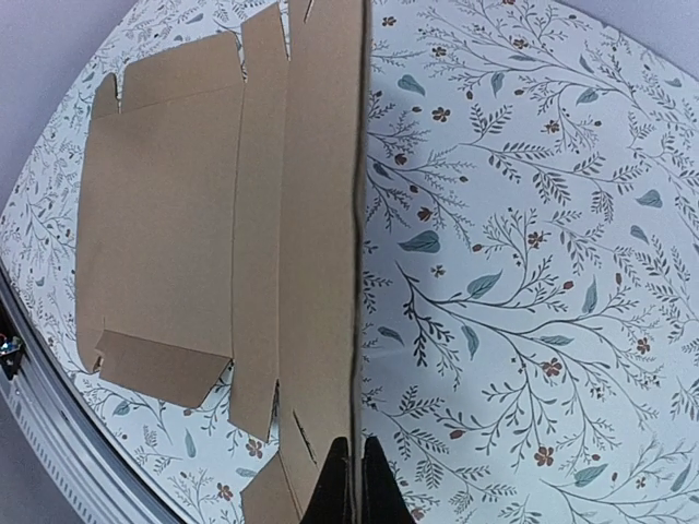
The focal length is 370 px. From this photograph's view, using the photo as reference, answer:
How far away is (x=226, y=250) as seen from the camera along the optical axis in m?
0.324

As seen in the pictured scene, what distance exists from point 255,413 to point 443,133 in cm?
30.0

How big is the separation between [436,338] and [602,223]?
7.03 inches

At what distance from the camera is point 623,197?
0.272 metres

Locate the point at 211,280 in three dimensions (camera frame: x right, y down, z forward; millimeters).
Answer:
(-129, 18, 326)

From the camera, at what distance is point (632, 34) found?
290mm

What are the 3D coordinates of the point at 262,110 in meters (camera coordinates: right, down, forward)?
(-0.080, -0.135, 0.312)

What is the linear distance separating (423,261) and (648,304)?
20.8 cm

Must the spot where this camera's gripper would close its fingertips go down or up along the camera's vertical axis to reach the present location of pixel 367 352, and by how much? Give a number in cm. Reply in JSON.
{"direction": "down", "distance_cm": 2.2}

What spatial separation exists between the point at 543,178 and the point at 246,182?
263mm

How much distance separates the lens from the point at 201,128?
332 millimetres

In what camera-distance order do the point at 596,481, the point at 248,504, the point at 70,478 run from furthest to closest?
the point at 70,478 > the point at 248,504 > the point at 596,481

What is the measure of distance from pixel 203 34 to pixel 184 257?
0.321 meters

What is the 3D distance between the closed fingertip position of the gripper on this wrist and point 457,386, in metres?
0.206

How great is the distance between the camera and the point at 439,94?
0.327m

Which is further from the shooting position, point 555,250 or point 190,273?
point 190,273

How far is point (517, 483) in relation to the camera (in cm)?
24.8

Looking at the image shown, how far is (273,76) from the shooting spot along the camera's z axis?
11.86 inches

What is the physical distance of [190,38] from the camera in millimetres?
423

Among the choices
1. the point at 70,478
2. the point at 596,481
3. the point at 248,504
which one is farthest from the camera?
the point at 70,478

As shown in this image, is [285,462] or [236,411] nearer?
[285,462]

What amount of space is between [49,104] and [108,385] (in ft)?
1.742

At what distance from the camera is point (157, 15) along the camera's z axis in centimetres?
46.2

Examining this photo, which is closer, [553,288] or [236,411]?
[553,288]

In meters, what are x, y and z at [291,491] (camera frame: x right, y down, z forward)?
(-0.048, 0.186, 0.257)

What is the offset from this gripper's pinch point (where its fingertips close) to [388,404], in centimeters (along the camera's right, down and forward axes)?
(2.9, 6.4, 19.2)

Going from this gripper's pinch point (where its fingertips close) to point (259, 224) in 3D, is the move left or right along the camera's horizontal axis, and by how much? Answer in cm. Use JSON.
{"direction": "left", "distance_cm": 8.0}
